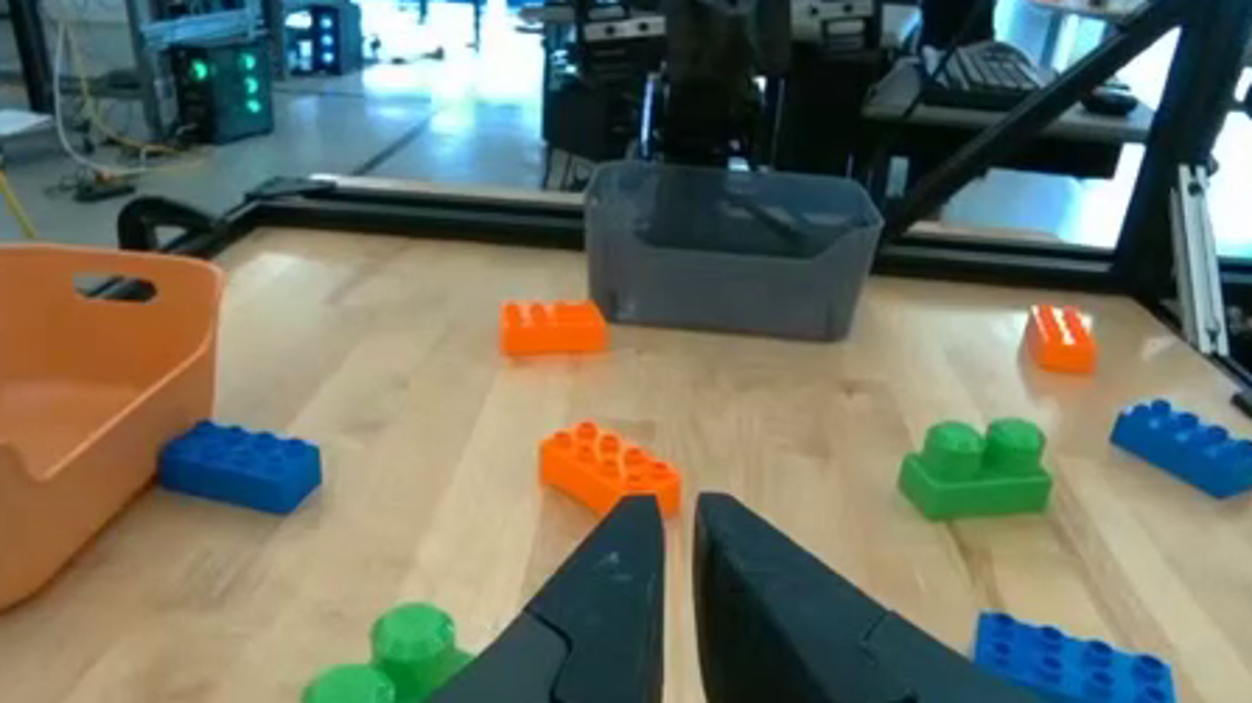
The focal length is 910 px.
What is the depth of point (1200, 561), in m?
0.402
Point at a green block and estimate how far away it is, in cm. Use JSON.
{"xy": [976, 477], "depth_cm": 42.3}
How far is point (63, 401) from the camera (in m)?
0.473
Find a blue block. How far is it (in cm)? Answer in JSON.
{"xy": [236, 466], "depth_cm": 39.8}
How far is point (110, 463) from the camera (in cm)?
36.8
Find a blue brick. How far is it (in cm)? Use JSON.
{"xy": [1107, 681], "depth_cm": 30.6}
